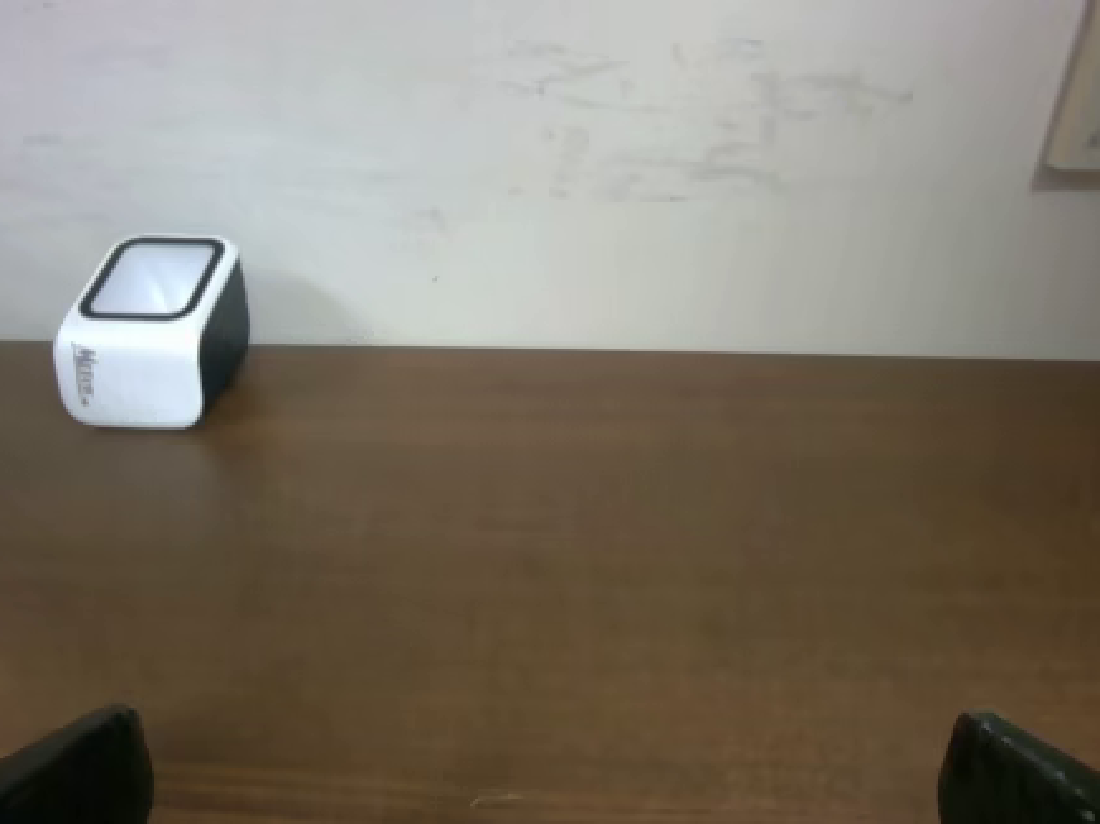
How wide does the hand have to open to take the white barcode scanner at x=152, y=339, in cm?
About 12.0 cm across.

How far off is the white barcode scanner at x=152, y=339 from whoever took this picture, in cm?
Depth: 48.5 cm.

